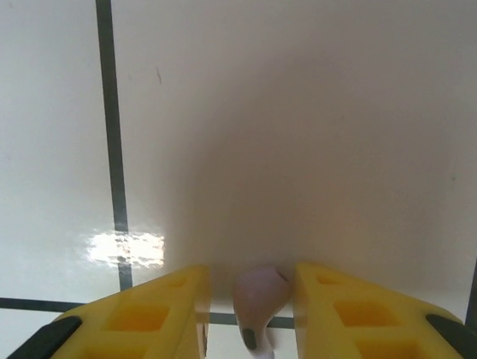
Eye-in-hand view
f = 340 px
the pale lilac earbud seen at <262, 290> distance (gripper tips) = 0.4 cm
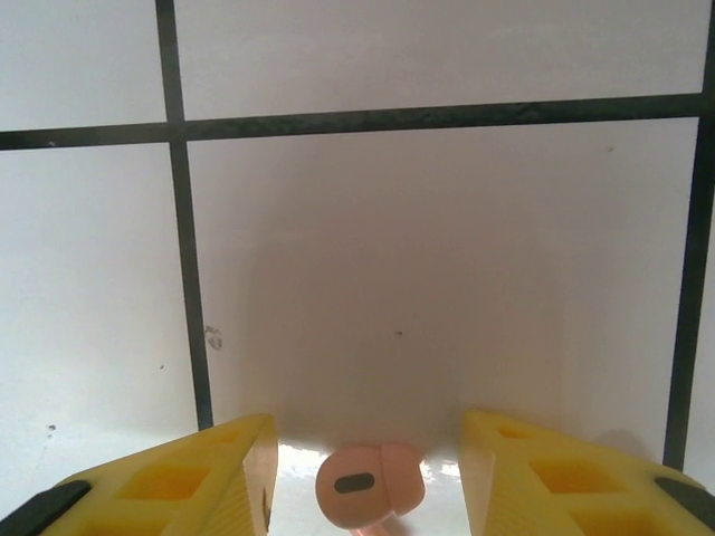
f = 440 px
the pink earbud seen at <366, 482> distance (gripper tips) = 1.0 cm
